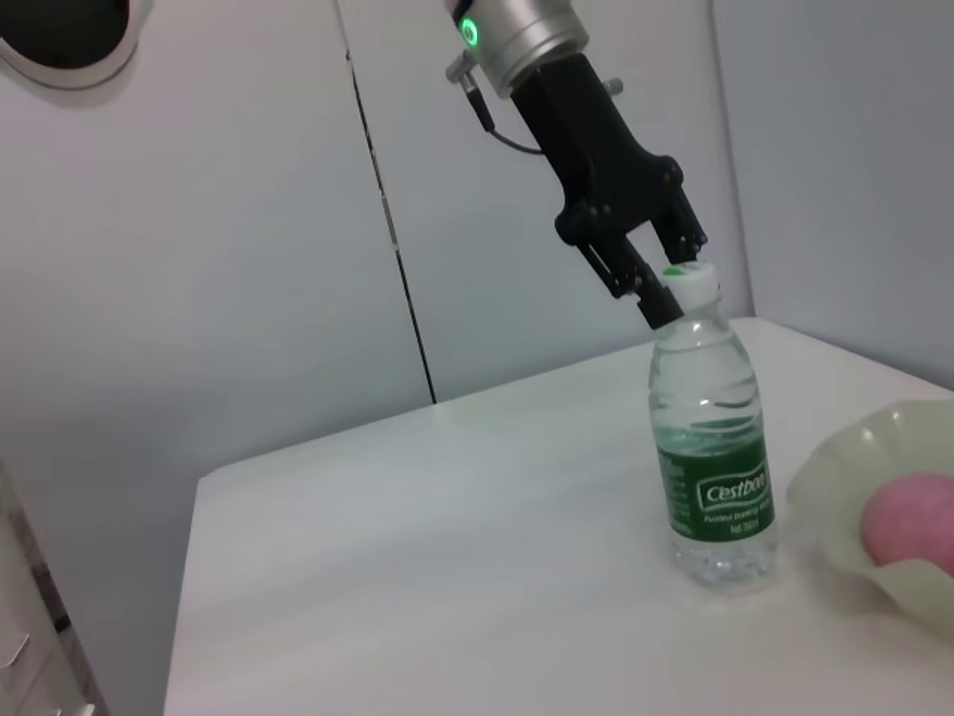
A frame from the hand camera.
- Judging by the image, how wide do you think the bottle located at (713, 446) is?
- 5.9 cm.
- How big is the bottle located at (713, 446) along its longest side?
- 18.2 cm.
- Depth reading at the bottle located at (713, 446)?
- 48.1 cm.
